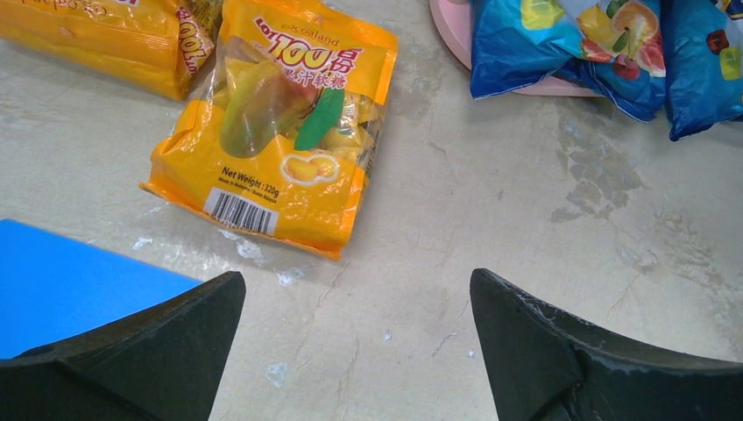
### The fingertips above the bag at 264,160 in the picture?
no

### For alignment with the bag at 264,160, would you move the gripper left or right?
left

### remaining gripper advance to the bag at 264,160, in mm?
approx. 98mm

